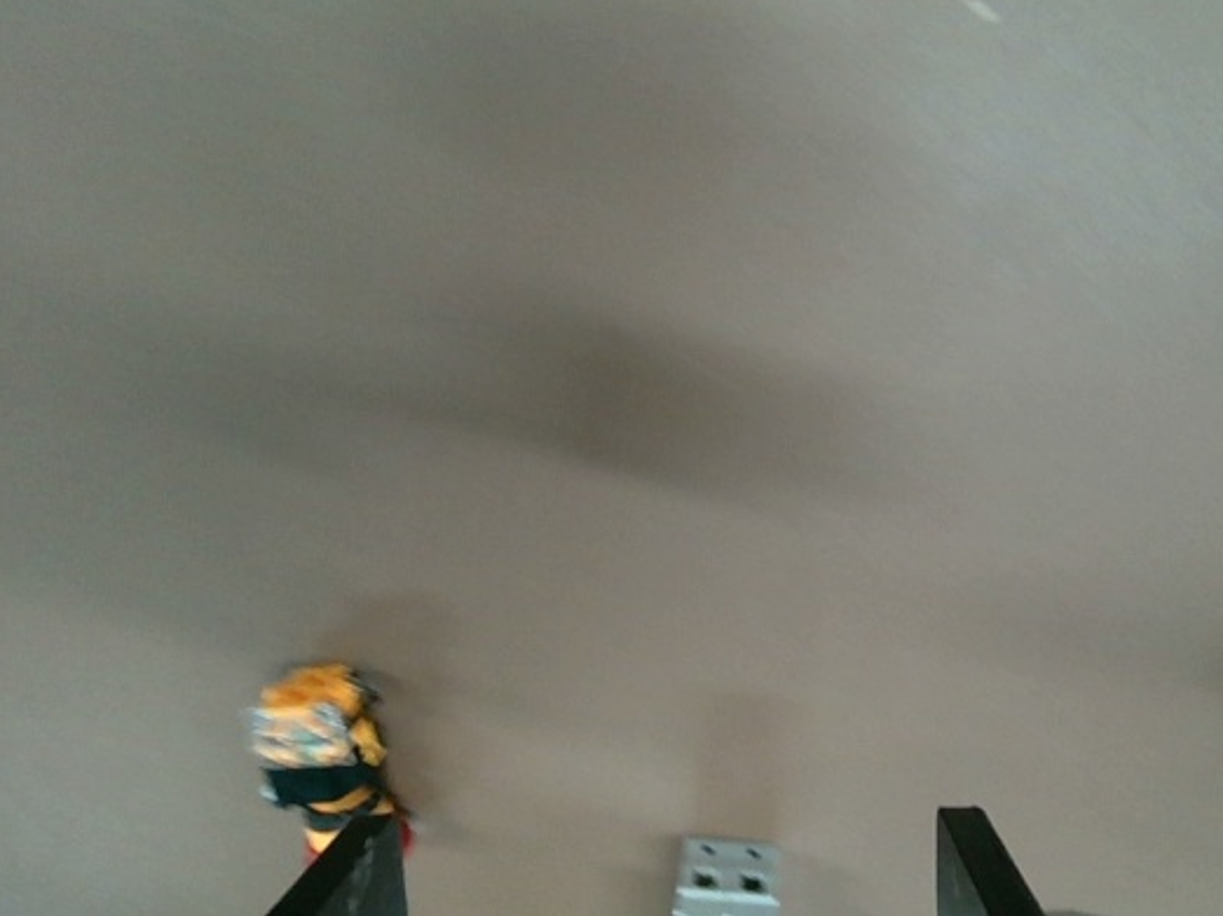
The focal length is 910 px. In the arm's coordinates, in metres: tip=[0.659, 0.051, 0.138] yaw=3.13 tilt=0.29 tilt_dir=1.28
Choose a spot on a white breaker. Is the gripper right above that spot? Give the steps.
White breaker: at (727, 912)
Spot straight below the gripper: (726, 512)
Error right in the picture ≈ 0.001 m
Error up in the picture ≈ -0.141 m
Picture right, in the arm's axes = (cos(yaw), sin(yaw)) = (cos(3.13), sin(3.13)) = (-1.000, 0.012)
Picture up, in the arm's axes = (-sin(yaw), cos(yaw)) = (-0.012, -1.000)
Move = error right × picture right + error up × picture up = 0.001 × (-1.000, 0.012) + (-0.141) × (-0.012, -1.000) = (0.001, 0.141) m
New position = tip + move = (0.659, 0.051) + (0.001, 0.141) = (0.660, 0.192) m
Length of the move = √(0.001² + 0.141²) = 0.141 m
Lined up (within 0.02 m)? 0.141 ≥ 0.02, so no
